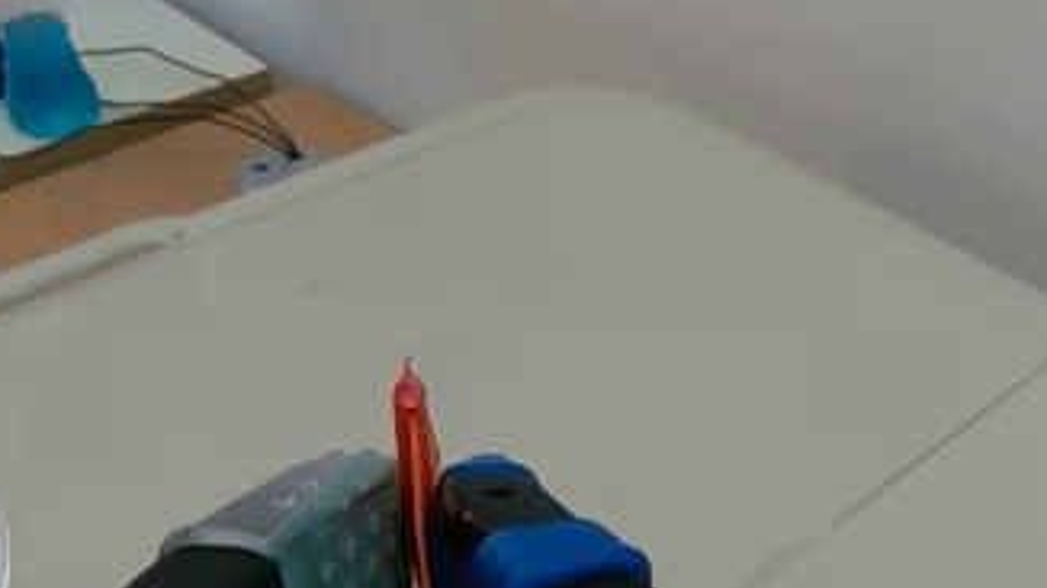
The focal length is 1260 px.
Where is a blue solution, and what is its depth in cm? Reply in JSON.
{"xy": [49, 91], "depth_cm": 94.1}
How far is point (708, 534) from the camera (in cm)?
37.4
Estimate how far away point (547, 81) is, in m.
0.817
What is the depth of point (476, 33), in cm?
84.9
